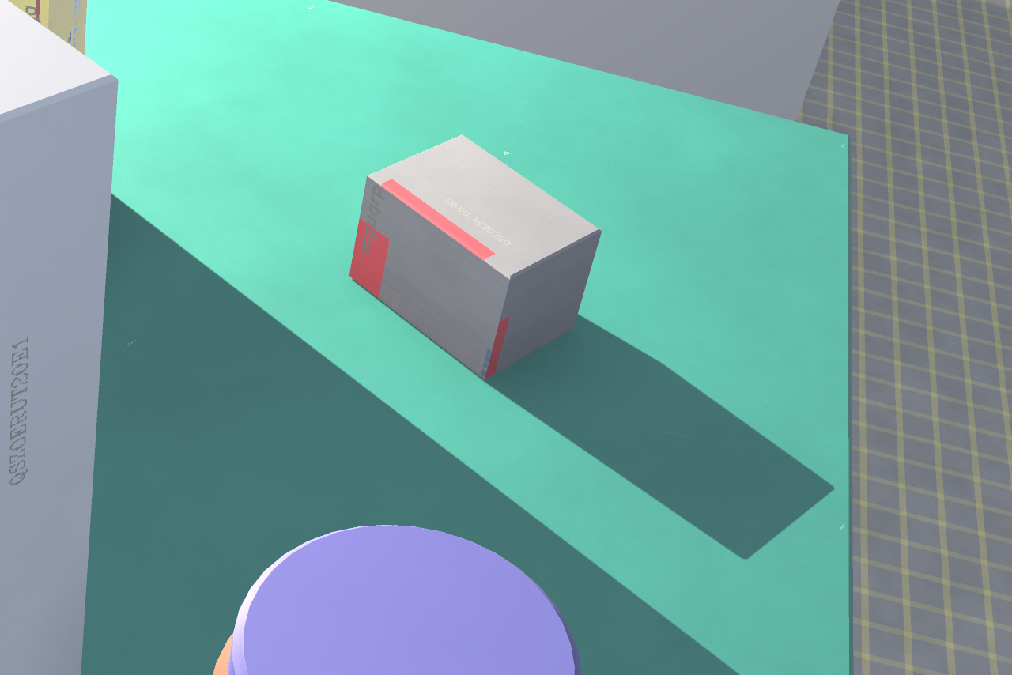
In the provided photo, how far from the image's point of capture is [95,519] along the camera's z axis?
480mm

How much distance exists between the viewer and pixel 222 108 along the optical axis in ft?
2.130

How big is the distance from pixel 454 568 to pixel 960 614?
1440 mm

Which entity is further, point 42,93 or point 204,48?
point 204,48

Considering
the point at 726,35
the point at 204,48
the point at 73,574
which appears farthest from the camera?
the point at 726,35

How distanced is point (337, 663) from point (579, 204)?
33.6 centimetres

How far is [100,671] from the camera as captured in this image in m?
0.441

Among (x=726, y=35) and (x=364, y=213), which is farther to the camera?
(x=726, y=35)

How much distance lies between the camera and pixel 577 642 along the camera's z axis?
480 mm

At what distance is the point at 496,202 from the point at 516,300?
0.123ft

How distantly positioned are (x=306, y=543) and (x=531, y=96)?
371mm

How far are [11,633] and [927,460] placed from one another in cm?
165.5

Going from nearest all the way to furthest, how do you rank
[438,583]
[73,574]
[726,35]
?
[73,574]
[438,583]
[726,35]

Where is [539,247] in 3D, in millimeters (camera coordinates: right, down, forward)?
(11, -29, 546)

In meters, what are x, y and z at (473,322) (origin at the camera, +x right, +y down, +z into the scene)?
(-0.010, -0.005, 0.551)

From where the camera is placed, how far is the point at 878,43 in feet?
8.615

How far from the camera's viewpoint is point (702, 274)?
0.629 m

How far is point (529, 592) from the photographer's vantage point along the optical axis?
36.4cm

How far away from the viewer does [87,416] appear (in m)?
0.307

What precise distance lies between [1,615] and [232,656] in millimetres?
46

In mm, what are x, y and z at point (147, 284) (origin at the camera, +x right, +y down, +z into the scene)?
(-119, -17, 562)

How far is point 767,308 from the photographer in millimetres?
621

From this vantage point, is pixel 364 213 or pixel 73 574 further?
pixel 364 213
